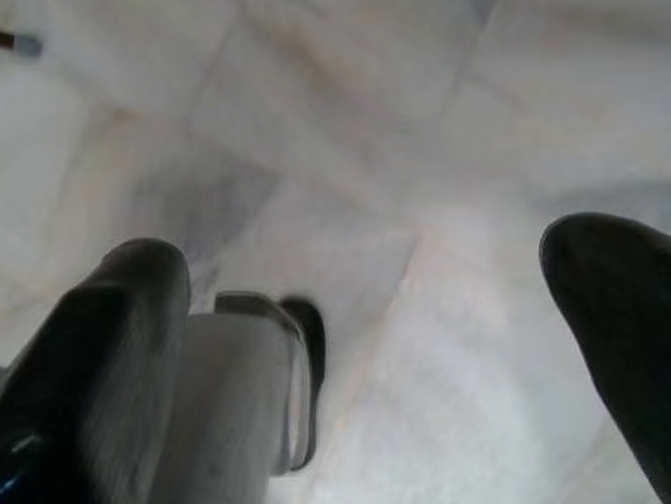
Q: For this image, determine the depth of the surface at (634,201).
A: 61.6cm.
Q: How far into the scene is the surface at (210,123), counting from the camera?
A: 64.7cm.
Q: What depth does the camera see the surface at (452,375) at?
A: 62.2cm.
Q: Work out how far the surface at (414,48) is from the camera's viewpoint.
A: 63.1cm.
Q: In this photo, does the surface at (244,23) lie less than 80cm from the point the shot was taken from?
A: Yes.
Q: How far does the camera sit from the surface at (529,189)?
A: 62.2cm.
